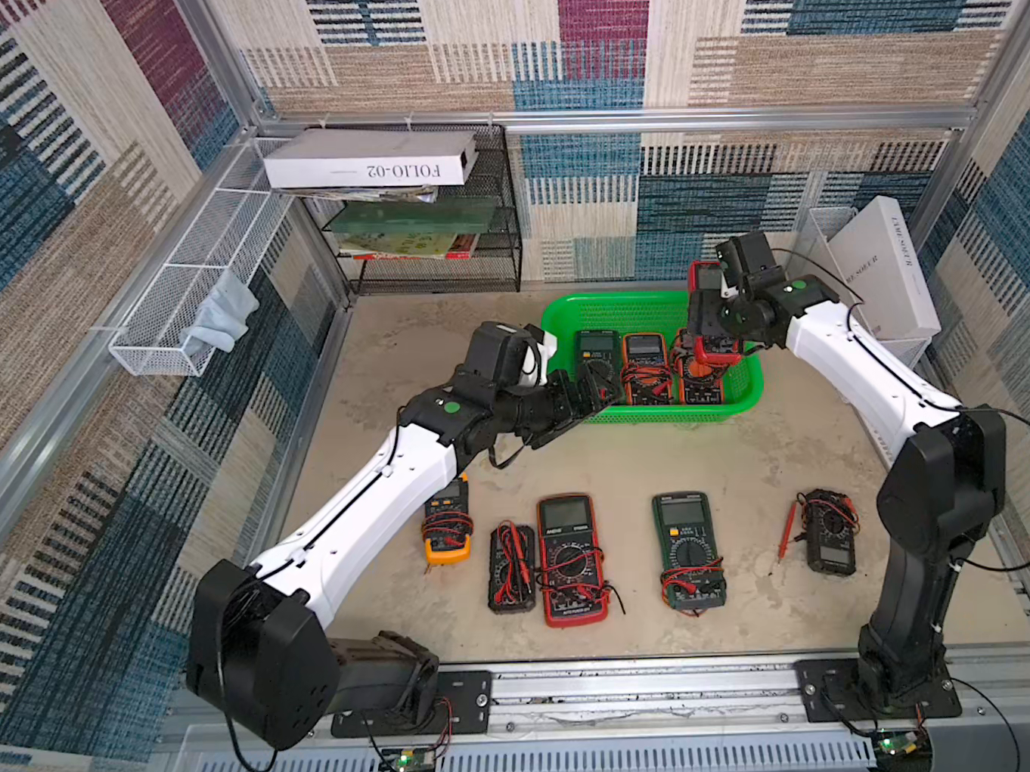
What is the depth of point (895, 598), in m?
0.61
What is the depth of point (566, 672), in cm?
78.4
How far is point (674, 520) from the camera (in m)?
0.89
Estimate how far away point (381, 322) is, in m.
1.17
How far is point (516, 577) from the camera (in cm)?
81.2
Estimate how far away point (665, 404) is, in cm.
100.1
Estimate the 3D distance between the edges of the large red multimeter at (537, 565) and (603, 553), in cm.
9.6
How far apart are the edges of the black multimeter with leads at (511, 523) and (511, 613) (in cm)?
12.2
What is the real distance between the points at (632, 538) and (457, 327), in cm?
55.2
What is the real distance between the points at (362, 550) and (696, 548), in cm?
53.1
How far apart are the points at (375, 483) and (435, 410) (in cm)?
9.7
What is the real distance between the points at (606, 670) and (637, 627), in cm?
6.9
